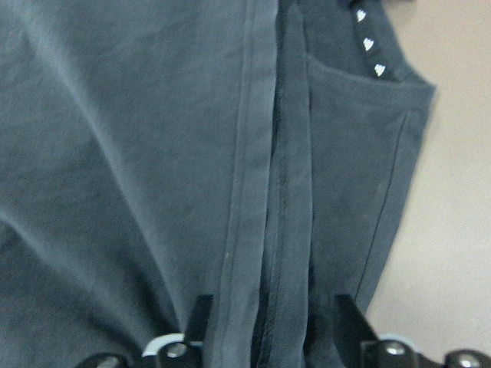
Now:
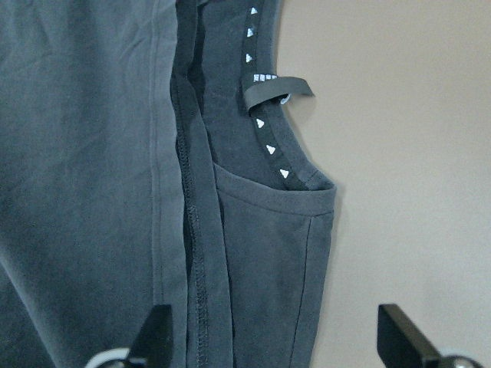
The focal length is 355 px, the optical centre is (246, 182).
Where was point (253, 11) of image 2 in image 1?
out of view
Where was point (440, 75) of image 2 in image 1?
out of view
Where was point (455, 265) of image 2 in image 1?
out of view
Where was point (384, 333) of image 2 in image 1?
on the gripper
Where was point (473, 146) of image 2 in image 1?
out of view
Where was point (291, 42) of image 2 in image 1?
out of view
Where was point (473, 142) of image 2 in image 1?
out of view
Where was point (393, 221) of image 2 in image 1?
out of view
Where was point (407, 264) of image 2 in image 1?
out of view
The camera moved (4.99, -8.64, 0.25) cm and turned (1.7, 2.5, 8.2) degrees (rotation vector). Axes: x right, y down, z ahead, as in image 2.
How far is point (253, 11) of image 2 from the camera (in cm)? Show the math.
Same point in image 1: out of view, so can't triangulate
Depth by eye ~ 32.2 cm
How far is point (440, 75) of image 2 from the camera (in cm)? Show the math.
Same point in image 1: out of view, so can't triangulate
Depth by eye ~ 28.0 cm
